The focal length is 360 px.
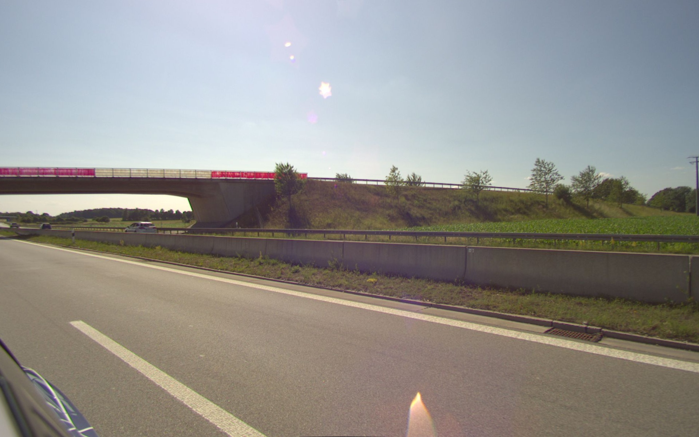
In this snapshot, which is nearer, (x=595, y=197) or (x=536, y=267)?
(x=536, y=267)

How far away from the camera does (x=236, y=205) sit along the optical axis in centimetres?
5129

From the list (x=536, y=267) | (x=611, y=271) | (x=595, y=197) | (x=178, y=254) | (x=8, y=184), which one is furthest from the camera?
(x=595, y=197)

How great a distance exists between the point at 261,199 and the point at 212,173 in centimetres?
741

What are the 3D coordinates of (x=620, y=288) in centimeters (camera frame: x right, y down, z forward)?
(449, 113, 591)

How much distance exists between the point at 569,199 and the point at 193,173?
250 ft

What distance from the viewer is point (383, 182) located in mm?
61631

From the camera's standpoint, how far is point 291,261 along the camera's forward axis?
439 inches

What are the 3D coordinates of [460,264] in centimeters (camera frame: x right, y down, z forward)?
(250, 98, 780)

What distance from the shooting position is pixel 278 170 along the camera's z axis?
4612cm

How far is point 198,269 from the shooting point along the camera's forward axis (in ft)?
40.4

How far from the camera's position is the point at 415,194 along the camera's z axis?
199ft

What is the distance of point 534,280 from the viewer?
676 cm

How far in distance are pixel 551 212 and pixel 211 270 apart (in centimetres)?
7365

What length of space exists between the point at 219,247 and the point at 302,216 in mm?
31810

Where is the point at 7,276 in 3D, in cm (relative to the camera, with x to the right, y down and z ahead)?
(-973, 167, 1051)

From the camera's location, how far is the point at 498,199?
67.6 metres

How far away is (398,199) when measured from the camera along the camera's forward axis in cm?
5835

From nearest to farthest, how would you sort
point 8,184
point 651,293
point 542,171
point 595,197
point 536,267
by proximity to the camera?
point 651,293
point 536,267
point 8,184
point 542,171
point 595,197

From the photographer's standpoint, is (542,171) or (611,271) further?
(542,171)

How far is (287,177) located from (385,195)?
18079 millimetres

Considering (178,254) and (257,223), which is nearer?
(178,254)

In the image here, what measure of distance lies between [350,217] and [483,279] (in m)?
41.0
